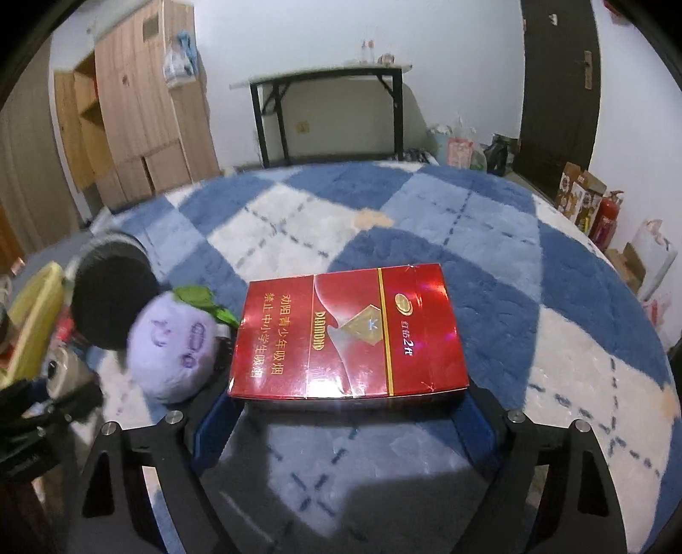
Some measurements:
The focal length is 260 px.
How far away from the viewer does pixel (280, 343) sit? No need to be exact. roughly 10cm
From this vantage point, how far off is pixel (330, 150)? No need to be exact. roughly 182cm
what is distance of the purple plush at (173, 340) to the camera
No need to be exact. roughly 12cm
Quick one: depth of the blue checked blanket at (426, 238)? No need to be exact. roughly 20cm
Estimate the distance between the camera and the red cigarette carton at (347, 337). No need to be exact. roughly 10cm
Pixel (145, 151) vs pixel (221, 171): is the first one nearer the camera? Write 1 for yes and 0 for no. 1
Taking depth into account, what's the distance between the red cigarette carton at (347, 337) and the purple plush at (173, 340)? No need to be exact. roughly 9cm
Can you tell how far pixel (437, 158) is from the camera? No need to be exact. roughly 168cm
